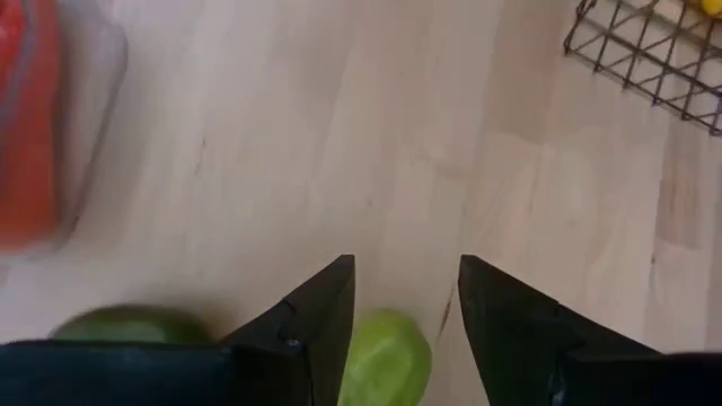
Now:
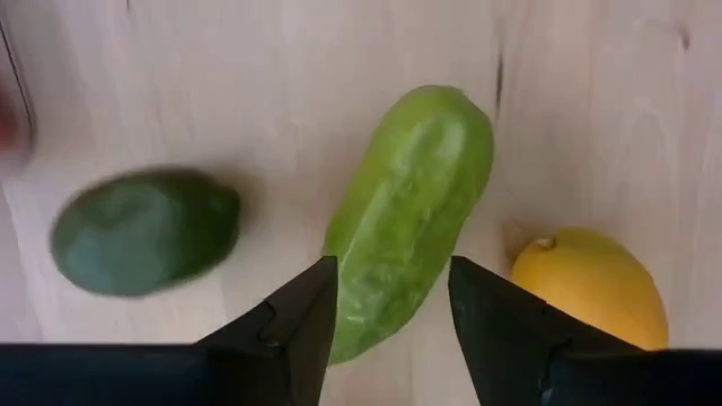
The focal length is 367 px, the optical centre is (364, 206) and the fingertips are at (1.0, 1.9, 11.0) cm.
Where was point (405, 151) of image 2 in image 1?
[364, 362]
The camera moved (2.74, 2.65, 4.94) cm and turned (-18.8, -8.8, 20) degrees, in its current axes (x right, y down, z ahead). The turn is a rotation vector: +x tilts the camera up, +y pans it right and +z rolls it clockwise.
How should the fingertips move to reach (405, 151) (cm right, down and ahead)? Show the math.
In image 1: (364, 362)
Lens distortion: small
With the camera's turn undone = (364, 362) rotated by (18.8, 8.8, -20) degrees = (449, 219)
Disparity in y = 219 − 151 = 68 px
Pixels from centre = 219 − 206 = 13 px
Depth = (focal length × move down − pixels from centre × move ahead) ÷ disparity = (367 × 2.65 − 13 × 4.94) ÷ 68 = (972.55 − 64.22) ÷ 68 = 908.33 ÷ 68 = 13.4 cm
Right of the camera = (x − centre x) × depth ÷ focal length = (405 − 364) × 13.4 ÷ 367 = 1.5 cm
Down from the camera = (y − centre y) × depth ÷ focal length = (151 − 206) × 13.4 ÷ 367 = -2.0 cm
Offset = (right, down, depth) − fingertips = (1.5, -2.0, 13.4) − (1.0, 1.9, 11.0) = (0.5, -3.9, 2.4) cm
Would closing now pinch that exact spot? no
